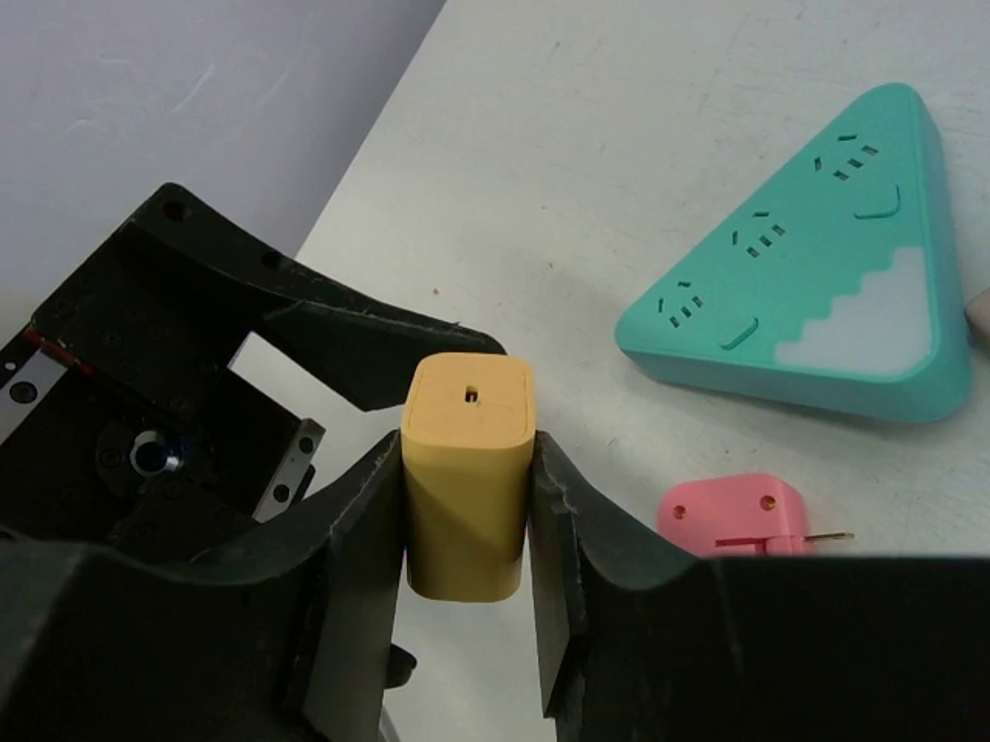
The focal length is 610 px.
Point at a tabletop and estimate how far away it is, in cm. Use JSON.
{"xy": [619, 139], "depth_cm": 37.0}
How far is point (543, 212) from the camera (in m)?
0.396
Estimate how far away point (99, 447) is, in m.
0.179
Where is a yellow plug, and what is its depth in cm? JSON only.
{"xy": [467, 441], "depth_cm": 11.8}
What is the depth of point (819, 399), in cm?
21.7
